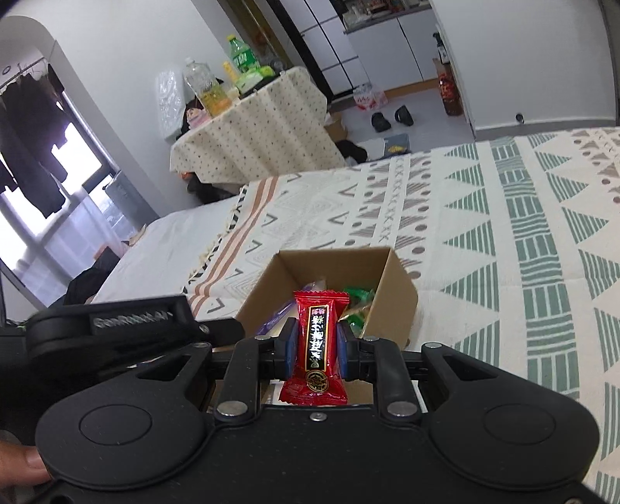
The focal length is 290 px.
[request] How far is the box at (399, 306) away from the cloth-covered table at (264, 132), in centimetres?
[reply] Best guess: 74.4cm.
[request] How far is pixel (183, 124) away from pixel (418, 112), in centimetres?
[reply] Best guess: 159.2cm.
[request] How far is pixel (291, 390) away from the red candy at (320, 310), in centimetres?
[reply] Best guess: 4.1cm.
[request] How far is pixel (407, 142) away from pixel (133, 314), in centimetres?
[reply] Best guess: 175.1cm.
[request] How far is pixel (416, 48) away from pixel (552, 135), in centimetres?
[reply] Best guess: 218.0cm.
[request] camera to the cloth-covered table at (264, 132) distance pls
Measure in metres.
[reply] Somewhere near 0.817m.
